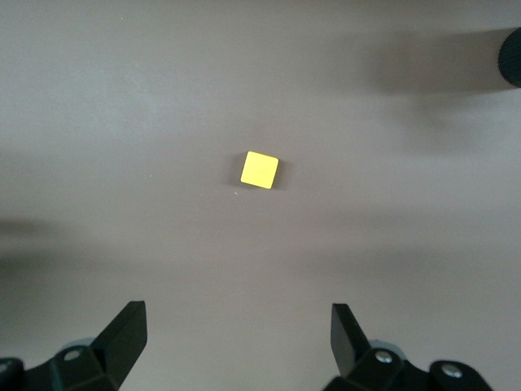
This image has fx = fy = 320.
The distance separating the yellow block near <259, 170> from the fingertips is 0.348 metres.
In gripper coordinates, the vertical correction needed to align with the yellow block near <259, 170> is 0.062 metres up.
